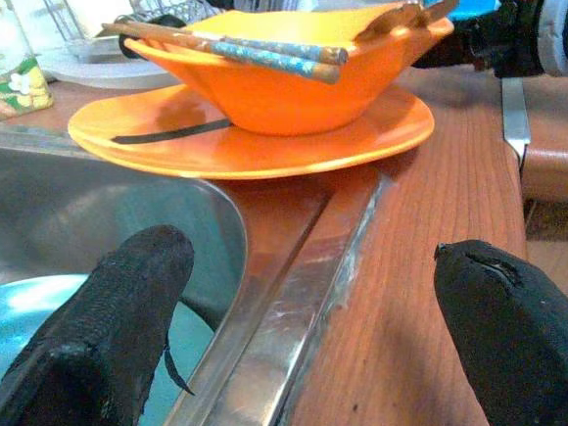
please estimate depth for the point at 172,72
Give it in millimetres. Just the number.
213

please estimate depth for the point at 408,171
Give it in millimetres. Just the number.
222

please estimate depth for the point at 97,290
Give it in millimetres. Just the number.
67

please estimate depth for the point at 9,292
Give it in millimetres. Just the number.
289

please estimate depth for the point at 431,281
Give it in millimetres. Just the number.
153

